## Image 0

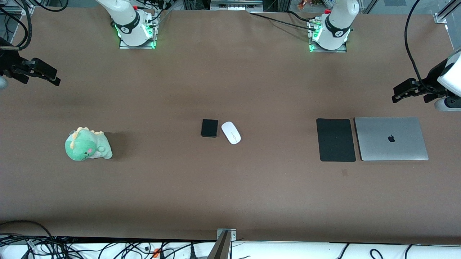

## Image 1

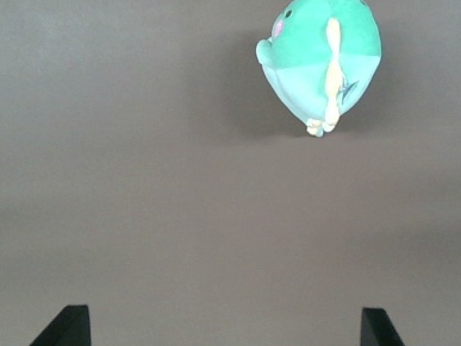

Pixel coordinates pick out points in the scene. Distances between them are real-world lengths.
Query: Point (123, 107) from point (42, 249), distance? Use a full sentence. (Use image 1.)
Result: Point (123, 107) and point (42, 249) are 22.8cm apart.
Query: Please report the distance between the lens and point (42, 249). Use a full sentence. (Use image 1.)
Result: In camera coordinates, point (42, 249) has a depth of 64.9cm.
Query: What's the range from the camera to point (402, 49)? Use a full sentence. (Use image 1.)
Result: The range from the camera to point (402, 49) is 55.5cm.
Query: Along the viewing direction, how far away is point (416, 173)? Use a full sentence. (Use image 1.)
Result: The camera's distance to point (416, 173) comes out to 58.5cm.
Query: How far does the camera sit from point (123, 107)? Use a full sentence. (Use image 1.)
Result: The camera sees point (123, 107) at a depth of 60.1cm.
